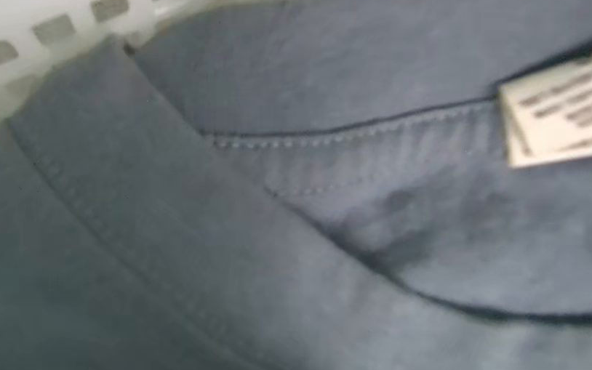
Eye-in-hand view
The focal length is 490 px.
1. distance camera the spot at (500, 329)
Approx. 4.2 inches
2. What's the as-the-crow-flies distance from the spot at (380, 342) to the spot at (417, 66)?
Approx. 1.9 inches
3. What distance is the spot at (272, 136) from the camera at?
Approx. 3.7 inches
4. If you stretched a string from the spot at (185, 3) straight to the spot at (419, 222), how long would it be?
Approx. 2.3 inches
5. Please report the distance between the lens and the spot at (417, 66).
Approx. 3.6 inches
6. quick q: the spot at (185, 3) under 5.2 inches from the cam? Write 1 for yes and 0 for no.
1
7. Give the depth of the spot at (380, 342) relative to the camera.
Approx. 3.9 inches
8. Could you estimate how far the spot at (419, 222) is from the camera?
Approx. 4.0 inches
